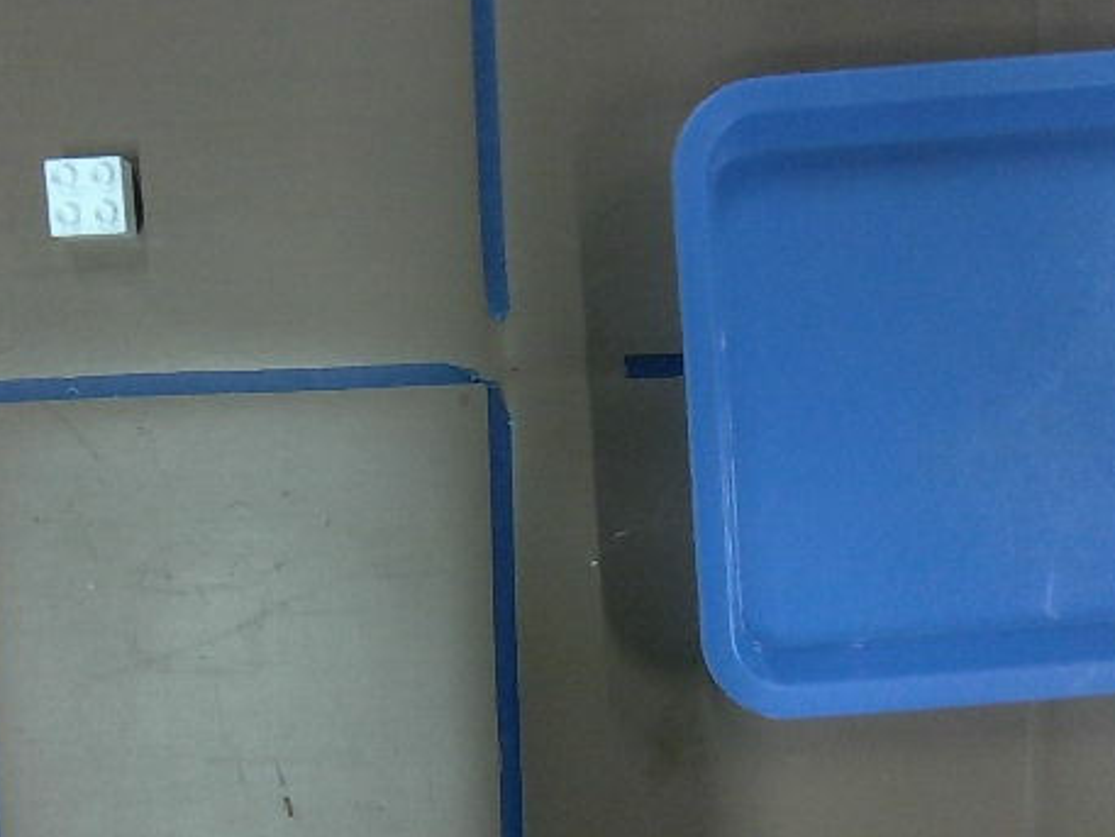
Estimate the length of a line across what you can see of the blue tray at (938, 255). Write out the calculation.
Actual size ≈ 26.6 cm
Edge pixels: (928, 68), (968, 703)
Size in the image = √((968 - 928)² + (703 - 68)²) = 636 px
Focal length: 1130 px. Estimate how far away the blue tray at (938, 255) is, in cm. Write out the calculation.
Distance = focal length × actual size / size in the image = 1130 × 26.6 / 636 = 47.3 cm
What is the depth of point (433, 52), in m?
0.49
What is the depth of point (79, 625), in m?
0.52
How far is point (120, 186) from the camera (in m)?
0.48
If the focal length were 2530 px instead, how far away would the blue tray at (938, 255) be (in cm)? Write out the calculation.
Distance = focal length × actual size / size in the image = 2530 × 26.6 / 636 = 105.8 cm
